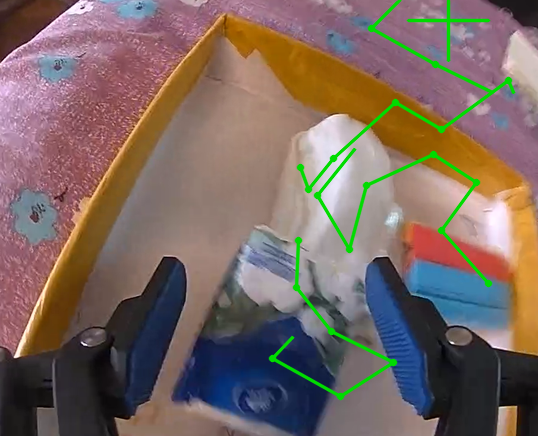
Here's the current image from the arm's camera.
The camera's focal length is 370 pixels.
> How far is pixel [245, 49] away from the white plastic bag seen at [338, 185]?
around 8.8 centimetres
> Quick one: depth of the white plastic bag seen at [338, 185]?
around 17.0 centimetres
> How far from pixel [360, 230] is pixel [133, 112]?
around 12.5 centimetres
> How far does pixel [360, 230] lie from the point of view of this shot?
around 17.2 centimetres
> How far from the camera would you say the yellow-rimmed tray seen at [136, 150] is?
around 13.1 centimetres
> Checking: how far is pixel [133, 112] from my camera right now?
around 16.6 centimetres
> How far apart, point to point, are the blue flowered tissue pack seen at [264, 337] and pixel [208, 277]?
around 4.0 centimetres
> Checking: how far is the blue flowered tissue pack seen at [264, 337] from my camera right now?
around 12.2 centimetres
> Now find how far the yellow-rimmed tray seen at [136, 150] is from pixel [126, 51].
around 8.5 centimetres
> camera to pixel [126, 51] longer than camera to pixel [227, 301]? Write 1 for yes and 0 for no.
1
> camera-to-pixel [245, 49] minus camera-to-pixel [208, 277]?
around 3.0 centimetres
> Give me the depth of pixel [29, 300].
around 11.8 centimetres
